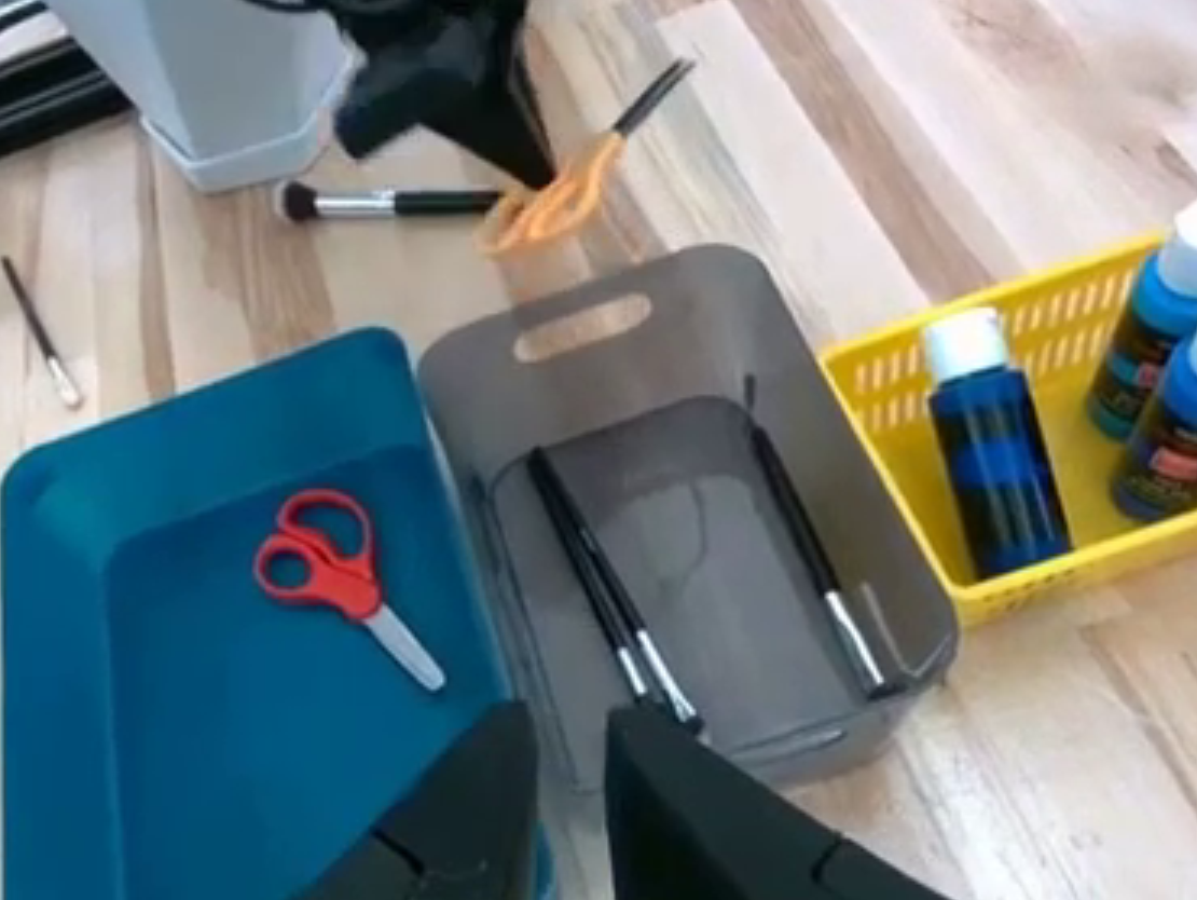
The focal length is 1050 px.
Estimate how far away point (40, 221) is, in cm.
64.7
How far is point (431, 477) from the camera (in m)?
0.485
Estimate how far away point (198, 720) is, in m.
0.451
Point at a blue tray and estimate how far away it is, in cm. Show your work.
Location: (224, 733)
Opposite edges: (6, 728), (475, 583)
Apparent size = √((475 - 6)² + (728 - 583)²) = 491 px
Actual size ≈ 19.7 cm
Distance = focal length · actual size / apparent size = 1050 · 19.7 / 491 = 42.1 cm
